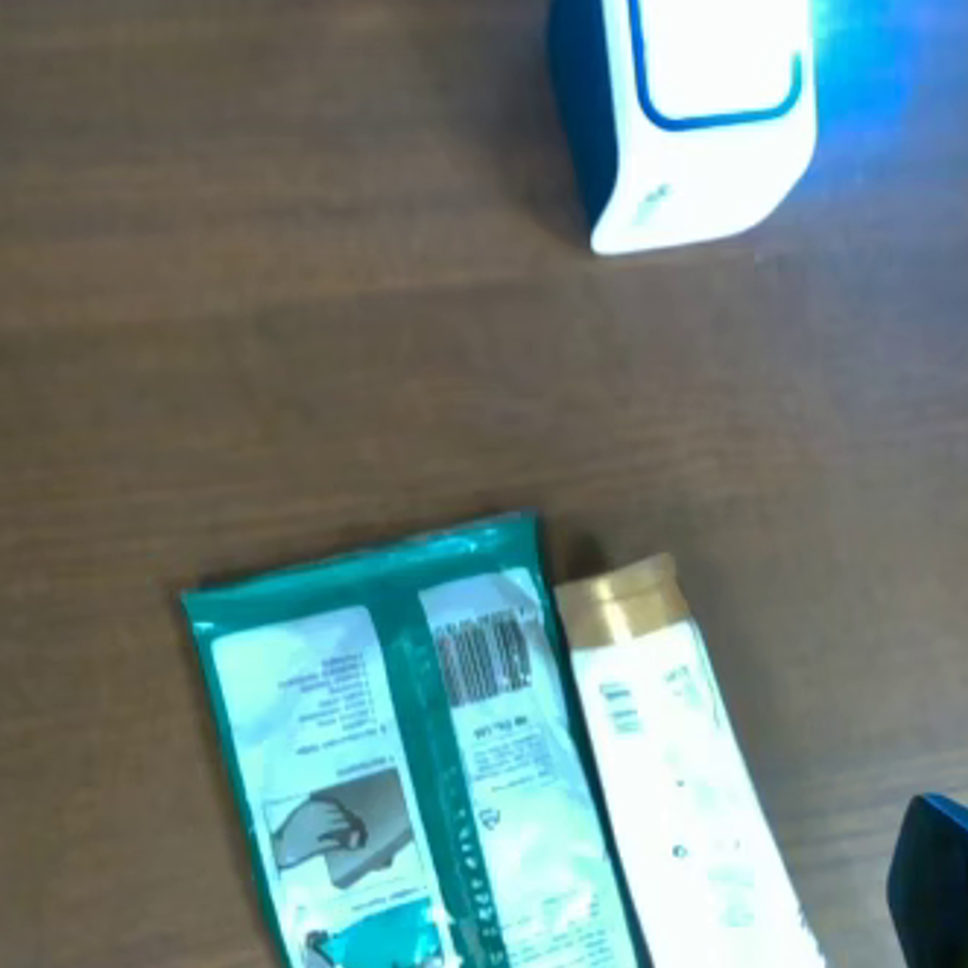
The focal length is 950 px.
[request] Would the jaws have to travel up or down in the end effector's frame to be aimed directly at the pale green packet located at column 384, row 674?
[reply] down
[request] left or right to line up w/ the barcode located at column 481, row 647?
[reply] right
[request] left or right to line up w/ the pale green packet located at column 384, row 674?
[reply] left
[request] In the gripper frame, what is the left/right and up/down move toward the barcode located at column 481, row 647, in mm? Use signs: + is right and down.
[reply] 19, 137
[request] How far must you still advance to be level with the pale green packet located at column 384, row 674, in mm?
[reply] 228
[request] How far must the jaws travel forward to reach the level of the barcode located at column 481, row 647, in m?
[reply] 0.242
